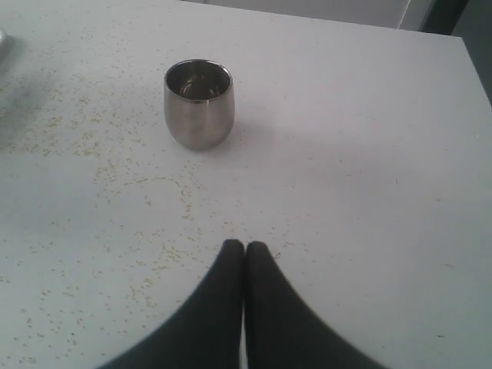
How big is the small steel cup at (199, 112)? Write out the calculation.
True span ≈ 9.4 cm
Opposite edges: (199, 59), (199, 150)
Apparent span = 150 - 59 = 91 px
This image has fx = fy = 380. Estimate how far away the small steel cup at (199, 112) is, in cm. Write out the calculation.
Depth = focal length · true span / apparent span = 380 · 9.4 / 91 = 39.3 cm
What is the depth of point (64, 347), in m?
0.284
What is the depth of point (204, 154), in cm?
41.1
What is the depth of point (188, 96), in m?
0.403
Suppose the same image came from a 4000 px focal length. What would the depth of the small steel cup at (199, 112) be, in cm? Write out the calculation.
Depth = focal length · true span / apparent span = 4000 · 9.4 / 91 = 413.2 cm
